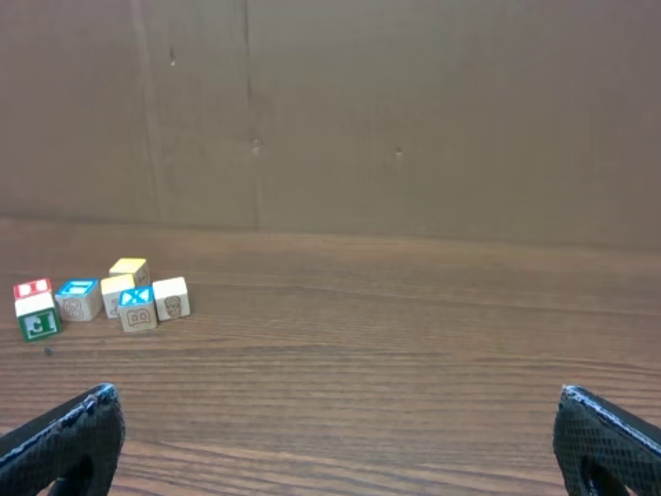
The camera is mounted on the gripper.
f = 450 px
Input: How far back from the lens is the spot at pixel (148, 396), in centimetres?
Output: I'd estimate 35.4 centimetres.
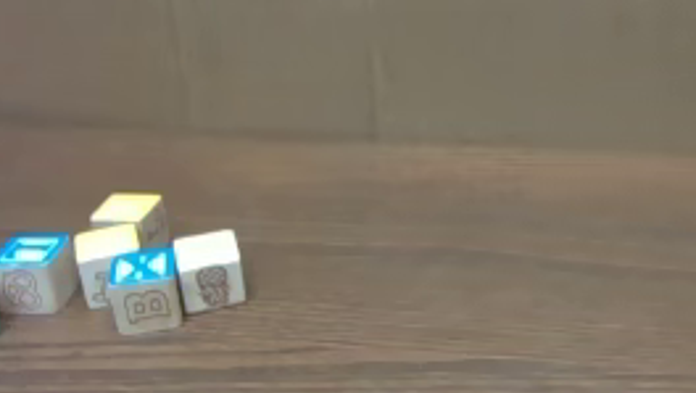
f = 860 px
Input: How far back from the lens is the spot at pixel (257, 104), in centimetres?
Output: I'd estimate 67.6 centimetres.
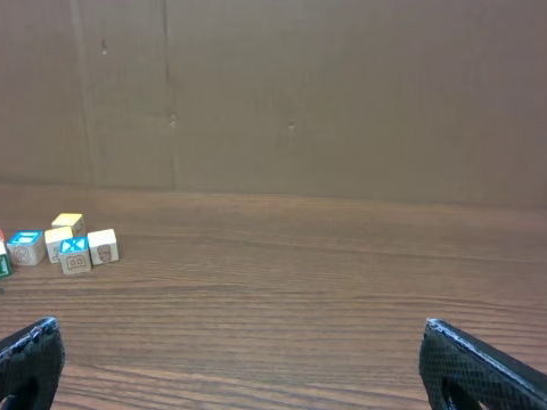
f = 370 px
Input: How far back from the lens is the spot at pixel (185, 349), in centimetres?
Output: I'd estimate 32.4 centimetres.
